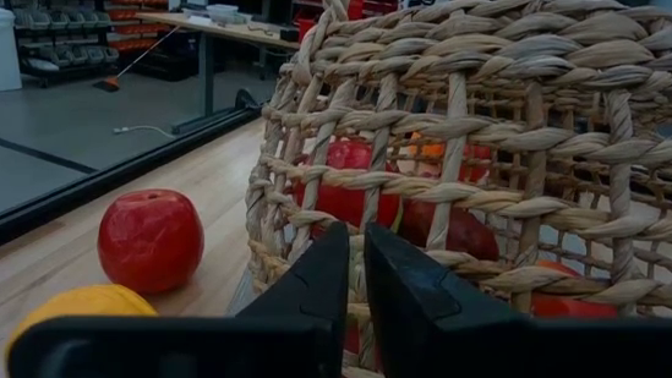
To fit around the glossy red tomato @ column 149, row 237, the fingers should spread 3.1 in.
